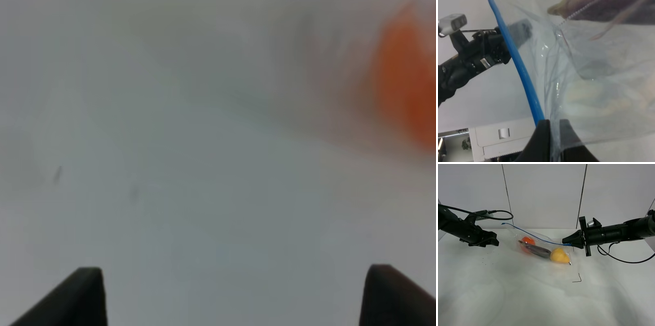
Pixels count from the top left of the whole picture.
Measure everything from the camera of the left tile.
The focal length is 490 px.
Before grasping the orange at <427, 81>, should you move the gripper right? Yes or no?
yes
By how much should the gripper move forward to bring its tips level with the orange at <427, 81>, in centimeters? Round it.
Roughly 7 cm ahead of the tips.
